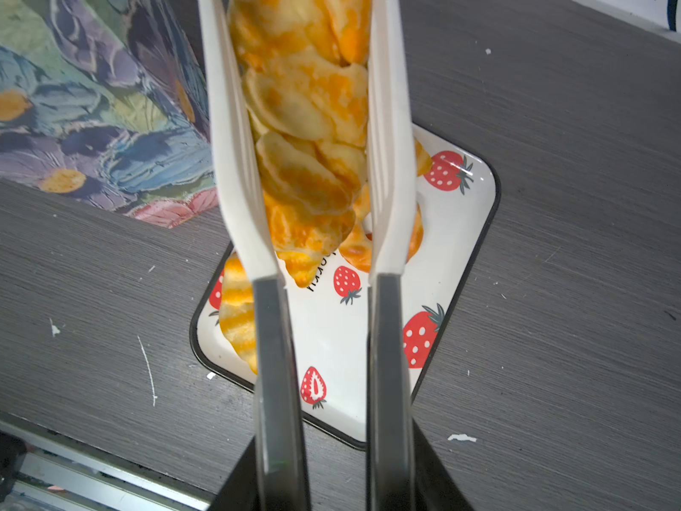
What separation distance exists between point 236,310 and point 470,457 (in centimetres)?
32.0

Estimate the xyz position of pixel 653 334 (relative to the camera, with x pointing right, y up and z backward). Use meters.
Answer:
(0.393, -0.093, -0.361)

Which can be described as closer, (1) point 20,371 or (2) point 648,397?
(1) point 20,371

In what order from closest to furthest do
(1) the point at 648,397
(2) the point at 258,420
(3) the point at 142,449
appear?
1. (2) the point at 258,420
2. (3) the point at 142,449
3. (1) the point at 648,397

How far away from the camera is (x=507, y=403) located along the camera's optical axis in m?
0.348

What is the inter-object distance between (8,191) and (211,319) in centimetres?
29.2

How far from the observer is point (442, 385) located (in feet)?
1.138

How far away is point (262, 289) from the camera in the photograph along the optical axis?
0.237ft

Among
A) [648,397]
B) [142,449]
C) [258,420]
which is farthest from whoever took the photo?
[648,397]

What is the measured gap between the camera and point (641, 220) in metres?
0.371

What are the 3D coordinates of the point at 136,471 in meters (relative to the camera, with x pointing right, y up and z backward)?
(-0.238, -0.236, -0.330)

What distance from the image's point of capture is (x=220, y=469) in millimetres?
332

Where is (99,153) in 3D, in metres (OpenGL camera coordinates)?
(-0.165, 0.065, -0.196)

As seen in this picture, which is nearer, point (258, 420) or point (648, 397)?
point (258, 420)

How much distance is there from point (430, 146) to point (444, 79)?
0.092 m

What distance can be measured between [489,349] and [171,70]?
40.5 centimetres

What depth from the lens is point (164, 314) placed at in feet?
1.123

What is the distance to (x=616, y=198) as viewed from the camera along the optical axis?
0.372 metres

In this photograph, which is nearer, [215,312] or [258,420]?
[258,420]

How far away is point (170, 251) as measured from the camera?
13.69 inches

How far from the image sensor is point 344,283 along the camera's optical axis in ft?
1.139

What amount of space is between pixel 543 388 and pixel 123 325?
513mm

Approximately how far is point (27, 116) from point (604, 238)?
54.8 cm
